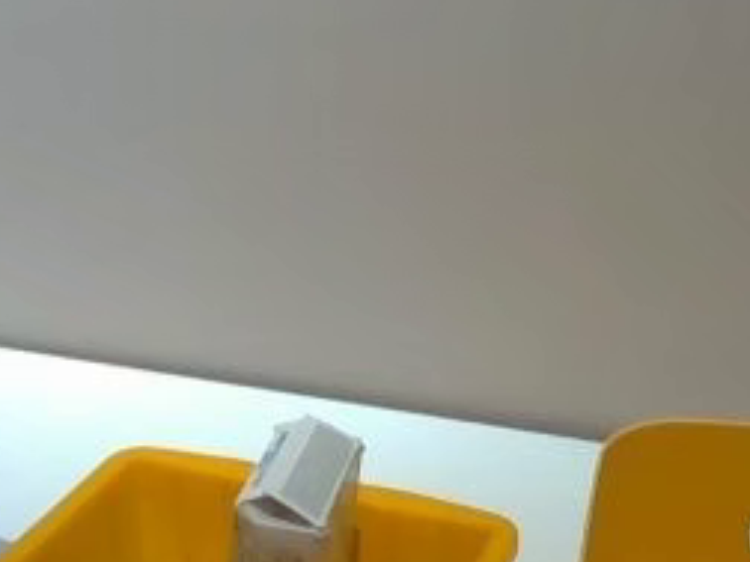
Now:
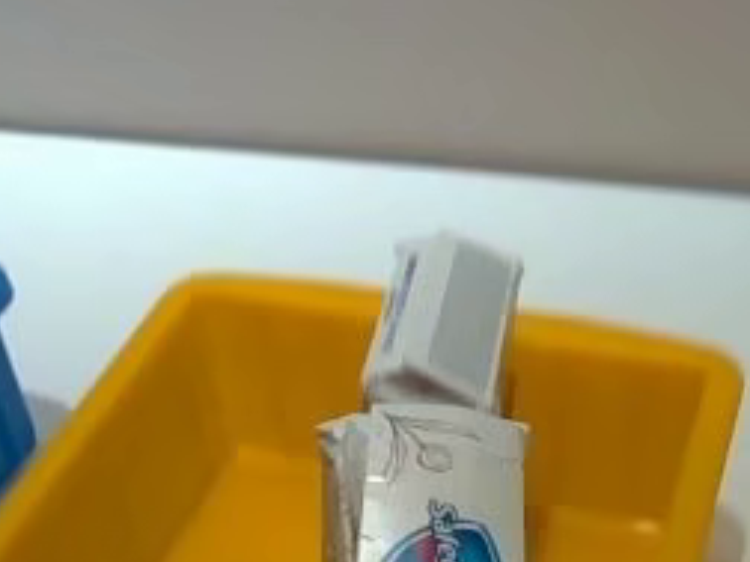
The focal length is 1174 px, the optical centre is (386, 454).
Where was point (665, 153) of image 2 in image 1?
[512, 396]
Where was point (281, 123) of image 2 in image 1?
[224, 353]
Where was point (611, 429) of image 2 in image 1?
out of view
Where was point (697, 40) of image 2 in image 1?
[532, 313]
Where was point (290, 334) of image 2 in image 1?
[196, 489]
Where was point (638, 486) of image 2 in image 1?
out of view
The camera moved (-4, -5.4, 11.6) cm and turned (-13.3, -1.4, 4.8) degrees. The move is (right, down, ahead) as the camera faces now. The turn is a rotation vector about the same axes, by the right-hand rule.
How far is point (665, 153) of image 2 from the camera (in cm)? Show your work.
Match in image 1: (512, 396)
Lens distortion: small
Corrected for the turn = (512, 396) rotated by (13.3, 1.4, -4.8) degrees = (530, 102)
Parallax in x = 530 - 665 = -135 px
Pixels from centre = 530 - 386 = 144 px
Depth = (focal length * move right - pixels from centre * move ahead) / parallax = (1174 * (-4) - 144 * 11.6) / (-135) = (-4696 - 1670.4) / (-135) = -6366.4 / (-135) = 47.2 cm
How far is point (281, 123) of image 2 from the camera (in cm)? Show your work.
Match in image 1: (224, 353)
Lens distortion: small
Corrected for the turn = (224, 353) rotated by (13.3, 1.4, -4.8) degrees = (226, 82)
Parallax in x = 226 - 281 = -55 px
Pixels from centre = 226 - 386 = -160 px
Depth = (focal length * move right - pixels from centre * move ahead) / parallax = (1174 * (-4) - (-160) * 11.6) / (-55) = (-4696 - (-1856)) / (-55) = -2840 / (-55) = 51.6 cm
